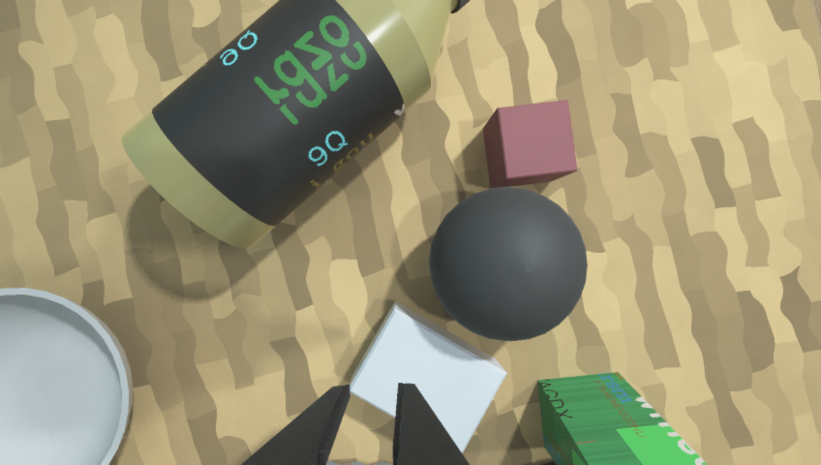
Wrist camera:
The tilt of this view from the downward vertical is 2°.
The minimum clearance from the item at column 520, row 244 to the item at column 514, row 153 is 4 millimetres.
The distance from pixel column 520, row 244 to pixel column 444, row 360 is 71 millimetres.
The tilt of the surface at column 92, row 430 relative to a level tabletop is 25°.
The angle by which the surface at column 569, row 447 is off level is 90°.
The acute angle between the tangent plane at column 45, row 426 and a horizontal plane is 0°.
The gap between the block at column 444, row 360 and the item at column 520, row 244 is 11 millimetres.
